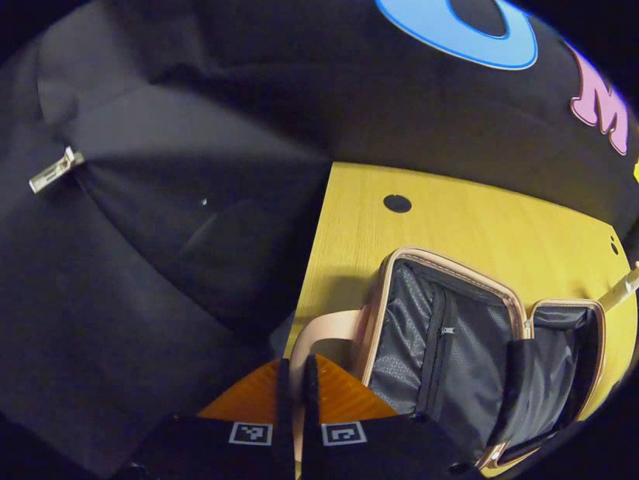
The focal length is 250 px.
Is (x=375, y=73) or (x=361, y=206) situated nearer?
(x=375, y=73)

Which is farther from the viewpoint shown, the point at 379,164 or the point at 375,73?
the point at 379,164

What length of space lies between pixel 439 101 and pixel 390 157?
167 millimetres

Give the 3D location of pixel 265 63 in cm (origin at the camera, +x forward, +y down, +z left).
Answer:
(27.2, -29.8, 7.1)

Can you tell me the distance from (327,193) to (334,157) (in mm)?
97

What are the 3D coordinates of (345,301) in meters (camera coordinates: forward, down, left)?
(0.288, 0.083, -0.032)

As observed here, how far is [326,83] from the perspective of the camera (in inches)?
12.04

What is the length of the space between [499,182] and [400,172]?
25.2 cm

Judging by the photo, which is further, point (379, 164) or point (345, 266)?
point (379, 164)

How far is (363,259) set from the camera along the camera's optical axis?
0.335 metres

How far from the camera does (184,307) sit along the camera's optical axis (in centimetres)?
39.2

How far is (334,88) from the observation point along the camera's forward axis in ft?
1.033

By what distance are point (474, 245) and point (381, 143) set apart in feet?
0.864

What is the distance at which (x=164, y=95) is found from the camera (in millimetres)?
254

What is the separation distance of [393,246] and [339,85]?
289 millimetres

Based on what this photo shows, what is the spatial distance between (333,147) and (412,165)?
166 mm

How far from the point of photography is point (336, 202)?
41.7 cm

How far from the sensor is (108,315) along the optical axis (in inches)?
10.23

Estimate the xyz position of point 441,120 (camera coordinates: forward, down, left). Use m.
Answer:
(0.347, -0.235, -0.217)

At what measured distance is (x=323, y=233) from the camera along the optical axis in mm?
366

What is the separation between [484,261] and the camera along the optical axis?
342 mm
